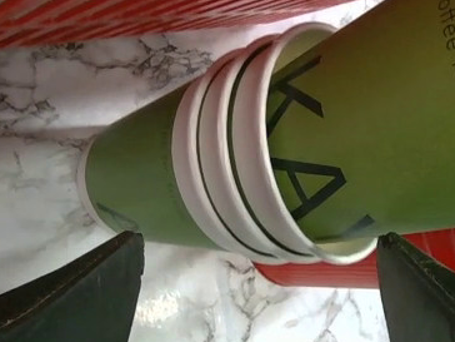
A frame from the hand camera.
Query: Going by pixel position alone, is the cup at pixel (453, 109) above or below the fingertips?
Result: above
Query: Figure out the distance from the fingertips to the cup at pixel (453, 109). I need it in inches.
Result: 2.7 inches
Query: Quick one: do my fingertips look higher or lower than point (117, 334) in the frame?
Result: higher
